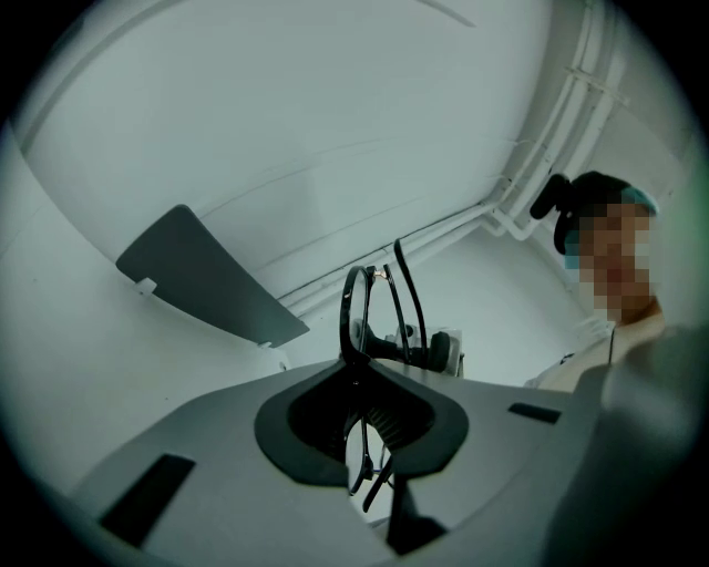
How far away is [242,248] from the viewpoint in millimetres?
466

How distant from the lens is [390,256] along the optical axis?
895mm

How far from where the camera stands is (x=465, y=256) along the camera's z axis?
125.8 centimetres

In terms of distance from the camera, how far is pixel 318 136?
335 mm

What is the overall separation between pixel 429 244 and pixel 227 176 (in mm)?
1224

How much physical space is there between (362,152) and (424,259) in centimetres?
93.6

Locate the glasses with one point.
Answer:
(356, 311)

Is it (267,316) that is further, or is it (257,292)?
(267,316)

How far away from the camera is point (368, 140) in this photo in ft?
1.320

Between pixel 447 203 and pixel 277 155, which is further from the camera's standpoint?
pixel 447 203

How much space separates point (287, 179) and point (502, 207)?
67.99 inches

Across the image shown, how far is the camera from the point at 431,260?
122.3 centimetres

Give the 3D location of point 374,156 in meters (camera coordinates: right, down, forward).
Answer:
(0.064, -0.394, 0.458)

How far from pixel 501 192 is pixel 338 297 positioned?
1.638 m

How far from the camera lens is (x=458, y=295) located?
112.1 centimetres

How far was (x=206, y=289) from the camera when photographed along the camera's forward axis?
0.356 metres

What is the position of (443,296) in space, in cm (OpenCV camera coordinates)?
(63.8, 11.4, 111.3)

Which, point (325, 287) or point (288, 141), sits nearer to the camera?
point (288, 141)
